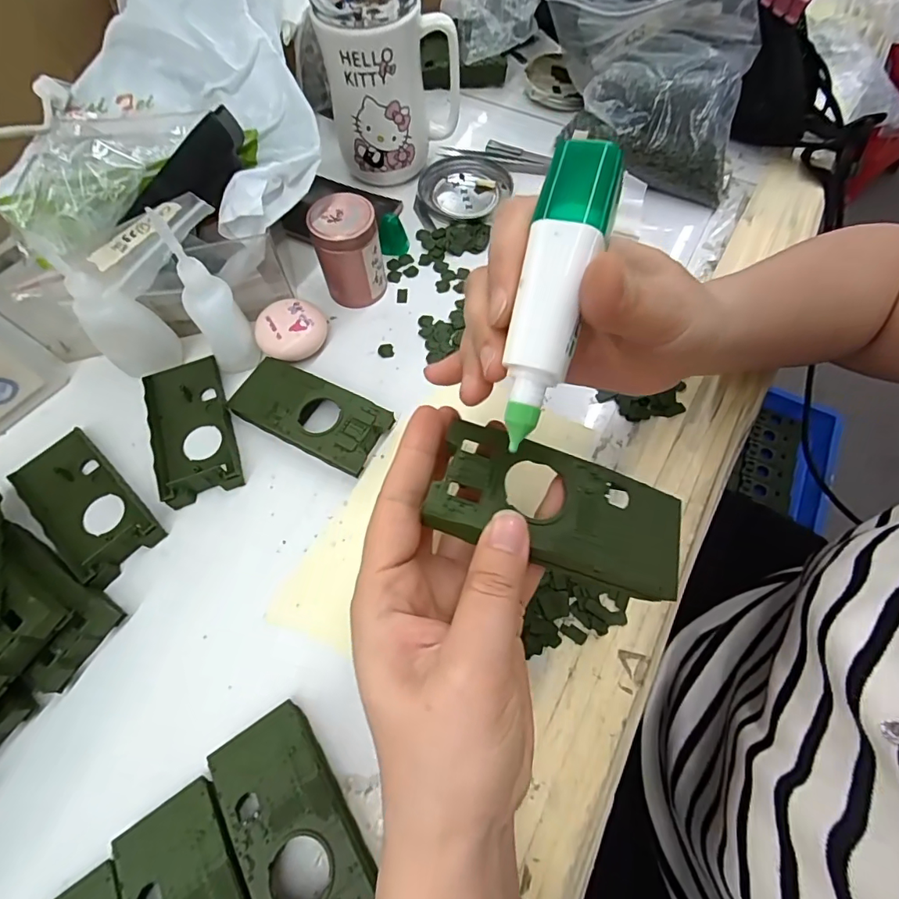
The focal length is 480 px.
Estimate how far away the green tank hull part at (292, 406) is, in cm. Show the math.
Opposite edges: (246, 379), (375, 446)
Physical span: about 9.6 cm
Span in pixels = sqrt((375 - 246)^2 + (446 - 379)^2) = 145 px
Distance = focal length * physical span / span in pixels = 480 * 9.6 / 145 = 31.8 cm
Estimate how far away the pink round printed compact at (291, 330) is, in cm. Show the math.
Opposite edges: (254, 330), (328, 330)
Physical span: about 5.3 cm
Span in pixels = 328 - 254 = 74 px
Distance = focal length * physical span / span in pixels = 480 * 5.3 / 74 = 34.4 cm
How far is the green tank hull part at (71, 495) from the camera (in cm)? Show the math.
Opposite edges: (32, 459), (119, 574)
Physical span: about 8.9 cm
Span in pixels = sqrt((119 - 32)^2 + (574 - 459)^2) = 144 px
Distance = focal length * physical span / span in pixels = 480 * 8.9 / 144 = 29.7 cm
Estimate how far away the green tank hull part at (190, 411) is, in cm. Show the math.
Opposite edges: (163, 371), (193, 503)
Physical span: about 8.9 cm
Span in pixels = sqrt((193 - 163)^2 + (503 - 371)^2) = 135 px
Distance = focal length * physical span / span in pixels = 480 * 8.9 / 135 = 31.6 cm
